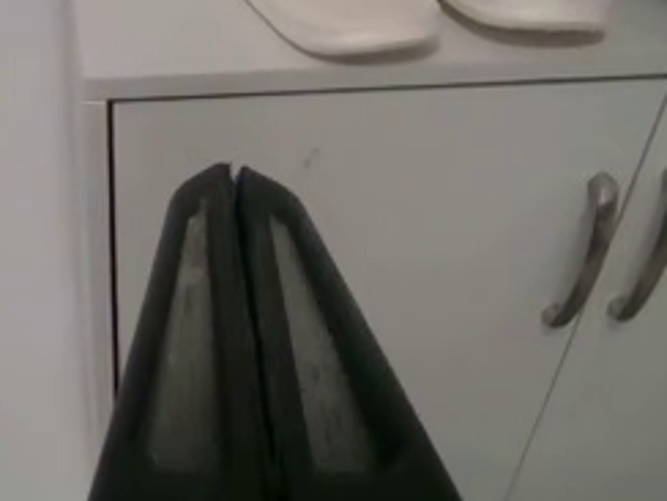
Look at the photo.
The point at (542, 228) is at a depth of 42.1 centimetres.
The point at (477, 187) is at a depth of 39.4 centimetres.
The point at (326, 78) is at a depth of 33.6 centimetres.
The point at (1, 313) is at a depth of 67.5 centimetres.
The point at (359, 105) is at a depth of 34.9 centimetres.
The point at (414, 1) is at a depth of 35.6 centimetres.
